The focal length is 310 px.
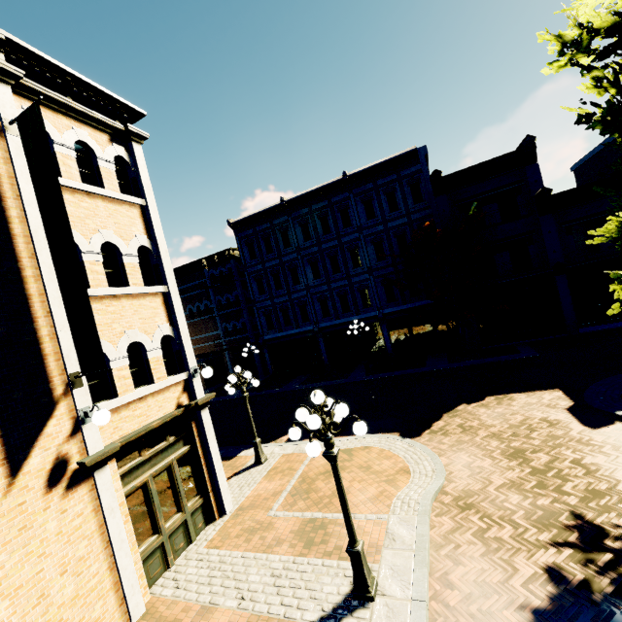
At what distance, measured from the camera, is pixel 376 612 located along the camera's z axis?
5145mm

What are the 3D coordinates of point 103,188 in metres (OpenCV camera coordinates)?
(-5.24, -3.10, 7.85)

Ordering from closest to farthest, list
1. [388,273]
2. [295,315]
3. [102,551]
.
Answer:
1. [102,551]
2. [388,273]
3. [295,315]

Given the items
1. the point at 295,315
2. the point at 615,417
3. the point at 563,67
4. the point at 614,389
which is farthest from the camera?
the point at 295,315

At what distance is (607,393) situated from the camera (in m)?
10.6

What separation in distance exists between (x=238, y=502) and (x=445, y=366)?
13.2 m

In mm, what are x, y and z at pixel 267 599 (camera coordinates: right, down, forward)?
(-819, 5458, 5891)

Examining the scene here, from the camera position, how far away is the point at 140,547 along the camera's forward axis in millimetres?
6922

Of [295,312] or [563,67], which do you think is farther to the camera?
[295,312]

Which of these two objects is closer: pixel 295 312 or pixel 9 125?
pixel 9 125

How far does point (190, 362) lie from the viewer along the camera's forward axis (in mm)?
8875

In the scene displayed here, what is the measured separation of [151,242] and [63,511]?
6366mm

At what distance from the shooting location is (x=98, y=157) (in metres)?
7.81

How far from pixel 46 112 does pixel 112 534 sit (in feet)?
29.7

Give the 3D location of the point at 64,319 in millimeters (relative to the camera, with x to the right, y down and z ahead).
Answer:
(-4902, 164, 6188)

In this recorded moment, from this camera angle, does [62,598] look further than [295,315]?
No

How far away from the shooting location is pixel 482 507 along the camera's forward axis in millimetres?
6996

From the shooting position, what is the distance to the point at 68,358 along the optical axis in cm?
610

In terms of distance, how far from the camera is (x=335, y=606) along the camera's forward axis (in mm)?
5414

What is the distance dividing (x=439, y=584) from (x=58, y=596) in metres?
6.53

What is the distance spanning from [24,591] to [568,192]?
24.7 meters

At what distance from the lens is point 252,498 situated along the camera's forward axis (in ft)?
31.0

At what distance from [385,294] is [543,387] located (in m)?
11.3
